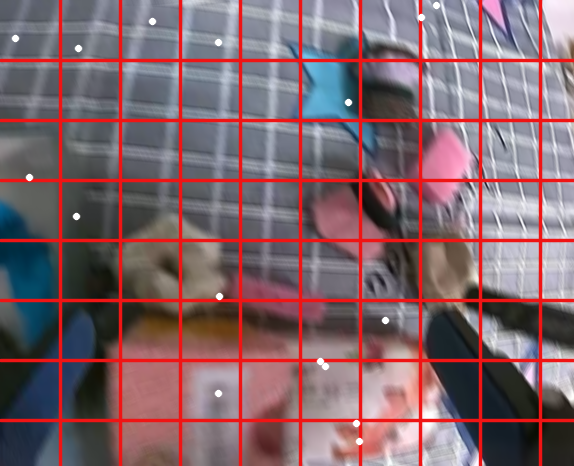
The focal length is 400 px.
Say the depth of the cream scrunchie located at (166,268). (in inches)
Estimated at 10.8 in.

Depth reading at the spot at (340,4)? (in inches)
It's about 14.4 in away.

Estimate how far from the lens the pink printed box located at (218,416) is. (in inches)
6.1 in or so.

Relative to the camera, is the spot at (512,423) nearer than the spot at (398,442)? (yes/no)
yes

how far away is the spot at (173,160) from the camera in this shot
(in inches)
Maybe 12.1 in.

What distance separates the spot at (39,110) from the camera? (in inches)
The depth is 10.9 in.

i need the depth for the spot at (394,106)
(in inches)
Maybe 12.8 in.

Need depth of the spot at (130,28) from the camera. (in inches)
Approximately 12.0 in.

